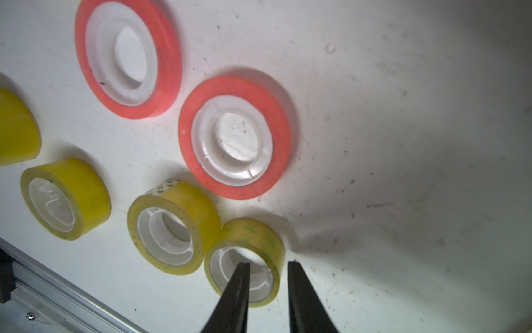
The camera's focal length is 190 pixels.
Which is nearer to bumping into the bottom border of the picture: the yellow tape roll at (250, 233) or the metal rail at (57, 291)?
The metal rail.
If an object at the centre and the metal rail at (57, 291) were listed from left to right, would the metal rail at (57, 291) be listed before or after the centre object?
Before.
To hold on to the metal rail at (57, 291) for as long as possible while panning, which way should the camera go, left or right?
Left.
If a grayscale depth render shows close things white and distant things black, which would be whiter, the metal rail at (57, 291) or the yellow tape roll at (250, 233)?
The yellow tape roll.
